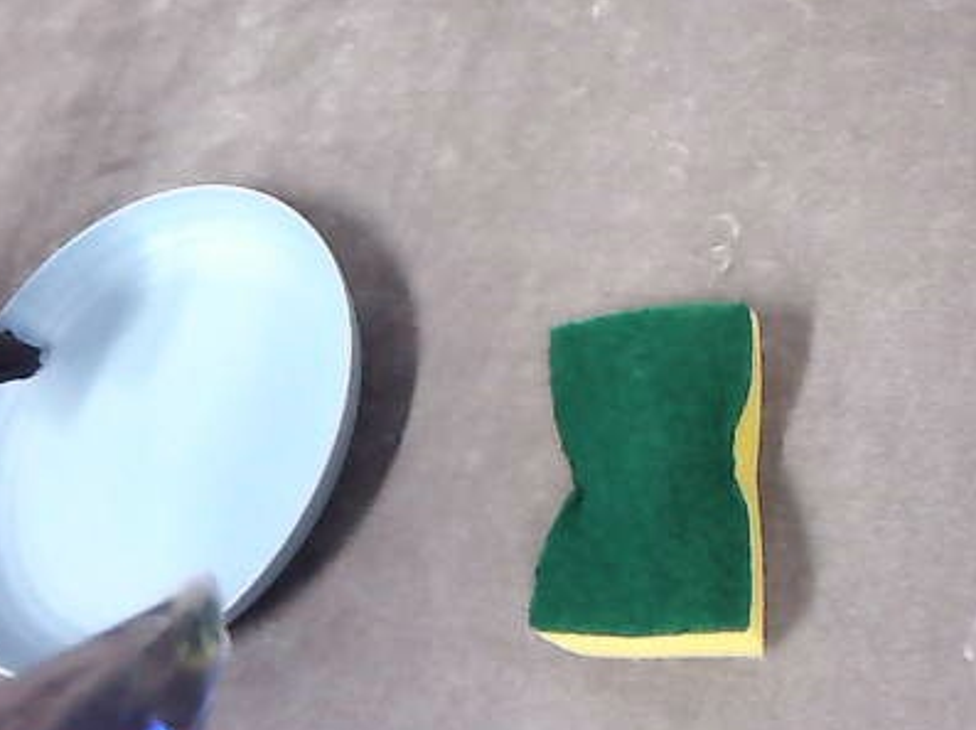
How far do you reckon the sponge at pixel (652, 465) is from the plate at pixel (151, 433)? About 22.6 cm.
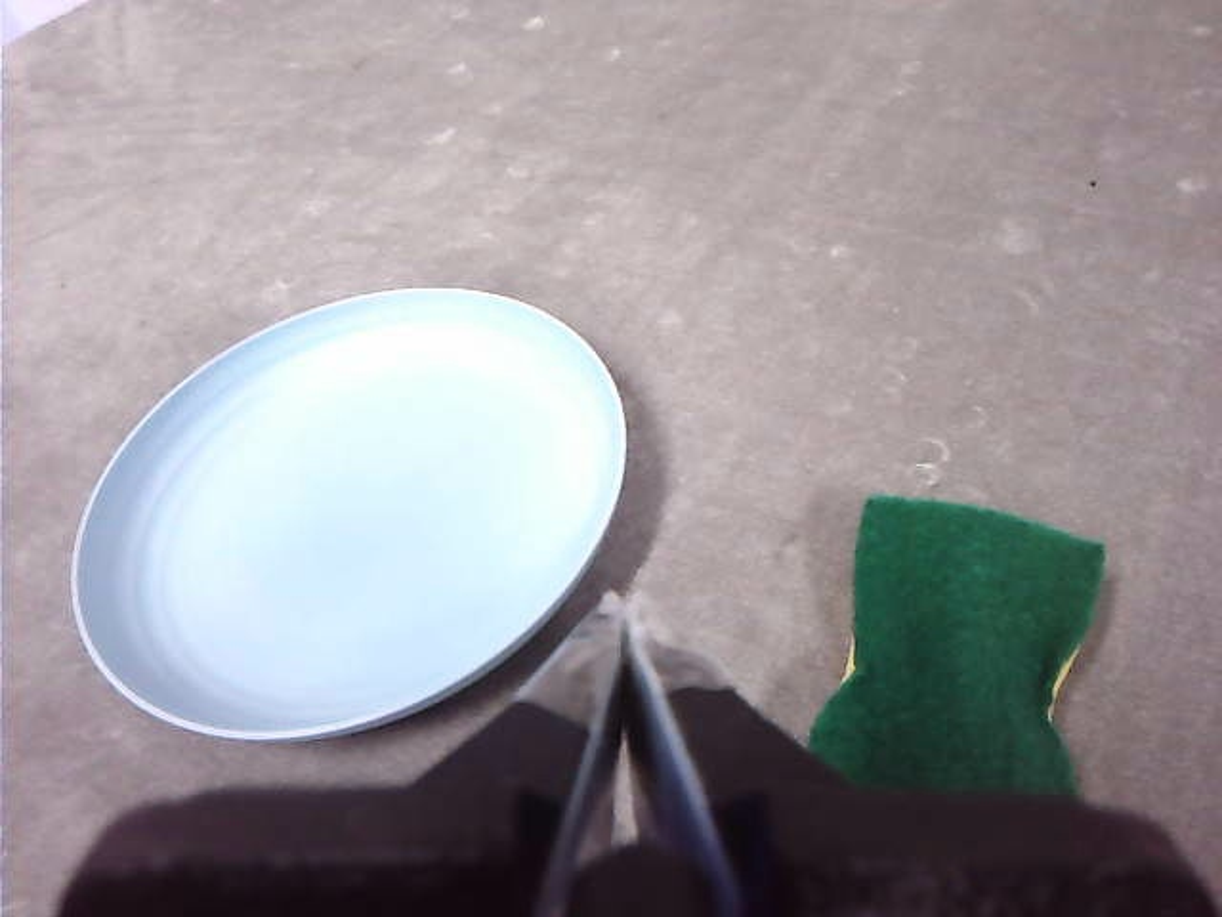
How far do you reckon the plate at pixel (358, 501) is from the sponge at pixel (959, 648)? About 21.7 cm.
